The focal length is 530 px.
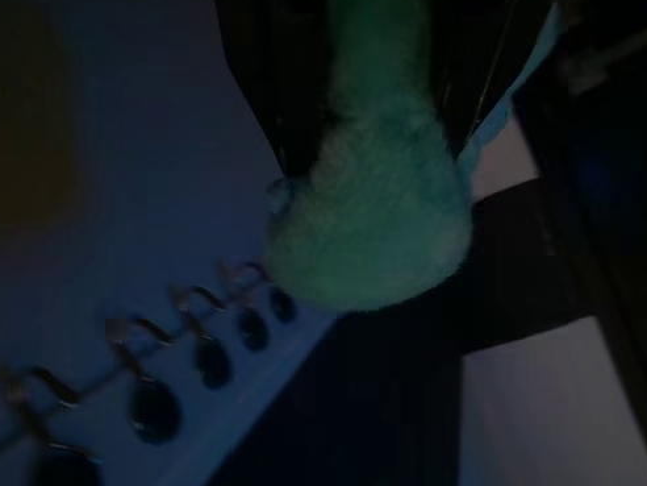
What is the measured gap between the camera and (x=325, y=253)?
8.7 cm

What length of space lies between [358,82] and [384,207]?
0.062 feet

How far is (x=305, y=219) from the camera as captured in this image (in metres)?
0.09

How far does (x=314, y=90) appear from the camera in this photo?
0.247 ft

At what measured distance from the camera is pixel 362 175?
0.08 metres

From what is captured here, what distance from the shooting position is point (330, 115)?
0.252ft

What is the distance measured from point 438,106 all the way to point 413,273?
28mm

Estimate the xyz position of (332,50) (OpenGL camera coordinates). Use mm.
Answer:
(1, 26, -71)

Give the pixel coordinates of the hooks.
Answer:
(155, 411)

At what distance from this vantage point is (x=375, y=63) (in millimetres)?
71

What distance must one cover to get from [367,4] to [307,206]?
0.03 m

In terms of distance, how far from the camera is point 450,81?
0.08 m

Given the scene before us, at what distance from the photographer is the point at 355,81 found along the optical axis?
7.3cm

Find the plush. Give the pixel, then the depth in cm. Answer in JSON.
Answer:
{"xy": [375, 210], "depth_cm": 8.1}

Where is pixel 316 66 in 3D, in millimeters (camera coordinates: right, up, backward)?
(-1, 24, -73)
